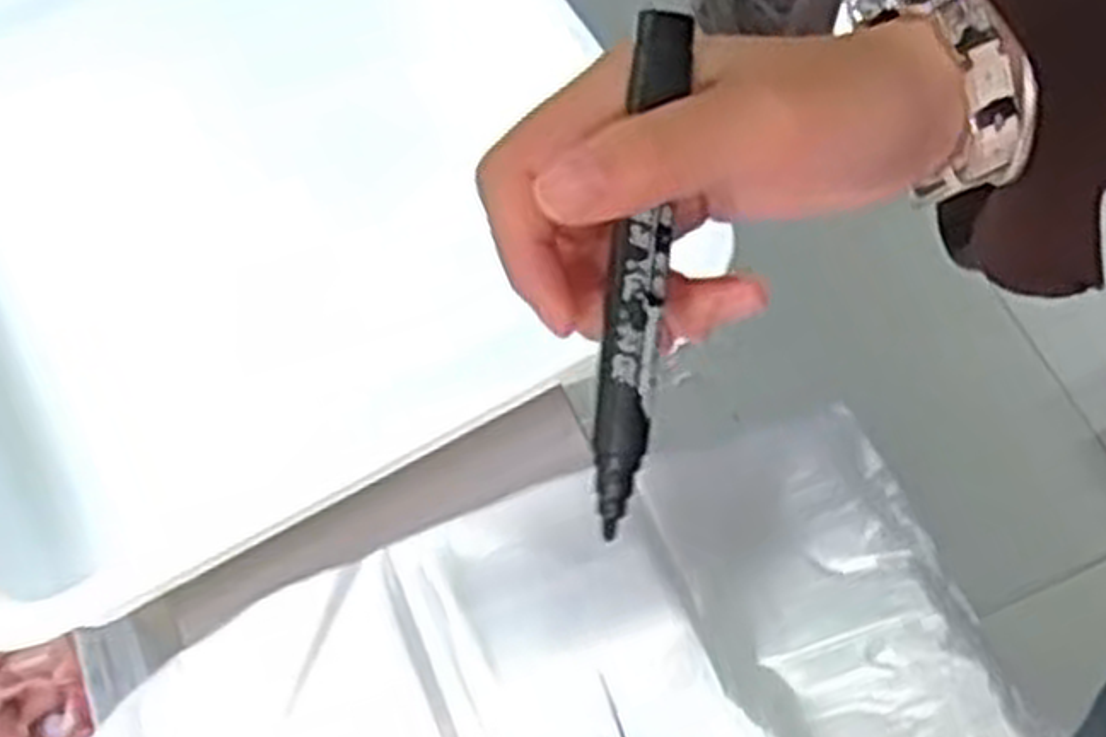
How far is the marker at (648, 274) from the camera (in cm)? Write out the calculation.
Opposite edges: (668, 9), (611, 539)
True size across the view: about 11.9 cm
Size in the image = sqrt((668 - 611)^2 + (539 - 9)^2) = 533 px
Focal length: about 1340 px
Distance = focal length * true size / size in the image = 1340 * 11.9 / 533 = 29.9 cm
